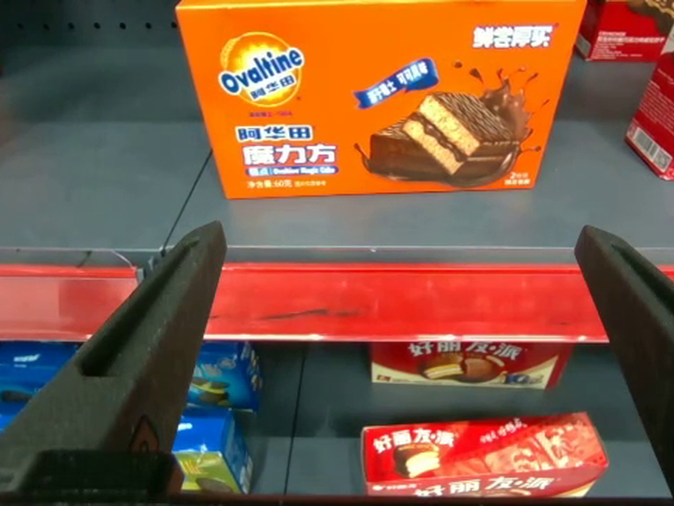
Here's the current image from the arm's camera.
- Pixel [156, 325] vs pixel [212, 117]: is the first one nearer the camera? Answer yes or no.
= Yes.
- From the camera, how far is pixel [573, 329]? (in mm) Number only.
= 233
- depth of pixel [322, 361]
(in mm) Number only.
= 666
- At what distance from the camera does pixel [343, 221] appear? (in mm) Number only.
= 247
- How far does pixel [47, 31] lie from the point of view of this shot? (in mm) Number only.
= 493
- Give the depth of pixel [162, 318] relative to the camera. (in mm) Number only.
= 89
